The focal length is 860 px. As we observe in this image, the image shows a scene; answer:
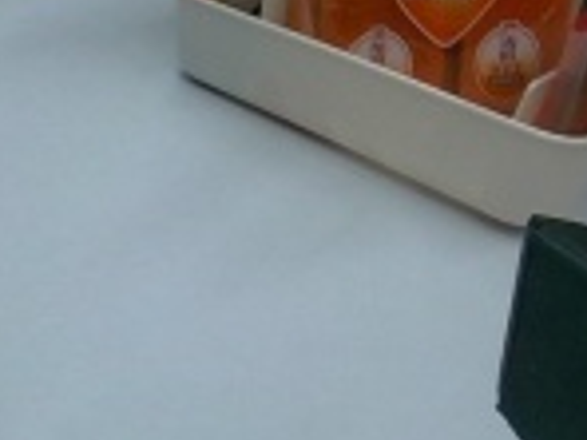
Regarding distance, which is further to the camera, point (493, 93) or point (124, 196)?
point (493, 93)

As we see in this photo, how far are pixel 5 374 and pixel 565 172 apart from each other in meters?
0.233

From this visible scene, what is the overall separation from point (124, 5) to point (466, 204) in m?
0.264

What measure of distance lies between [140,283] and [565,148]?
0.174m

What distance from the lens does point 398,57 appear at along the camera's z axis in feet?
1.376

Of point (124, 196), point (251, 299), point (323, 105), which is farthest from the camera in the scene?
point (323, 105)

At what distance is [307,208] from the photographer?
384 mm

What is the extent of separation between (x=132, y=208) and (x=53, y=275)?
0.185ft

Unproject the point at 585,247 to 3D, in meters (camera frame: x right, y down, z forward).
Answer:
(0.032, 0.003, 0.101)

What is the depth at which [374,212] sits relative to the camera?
391mm

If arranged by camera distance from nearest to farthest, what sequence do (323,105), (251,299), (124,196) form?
1. (251,299)
2. (124,196)
3. (323,105)

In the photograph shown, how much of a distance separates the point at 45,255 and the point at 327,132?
0.156m

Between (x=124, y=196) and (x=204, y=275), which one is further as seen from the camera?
(x=124, y=196)

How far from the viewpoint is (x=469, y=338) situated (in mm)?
330

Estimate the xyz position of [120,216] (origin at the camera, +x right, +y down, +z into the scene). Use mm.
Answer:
(-73, -2, 357)

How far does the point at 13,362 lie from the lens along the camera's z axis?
0.276m

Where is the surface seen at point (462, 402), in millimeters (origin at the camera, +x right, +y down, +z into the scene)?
(57, 63, 301)

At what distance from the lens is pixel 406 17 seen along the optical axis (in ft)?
1.366

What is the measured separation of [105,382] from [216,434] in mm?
42

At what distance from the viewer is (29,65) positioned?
0.457 m

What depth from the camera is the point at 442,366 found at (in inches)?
12.37

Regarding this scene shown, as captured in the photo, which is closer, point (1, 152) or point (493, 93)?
point (1, 152)

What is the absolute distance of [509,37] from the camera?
43.7 centimetres
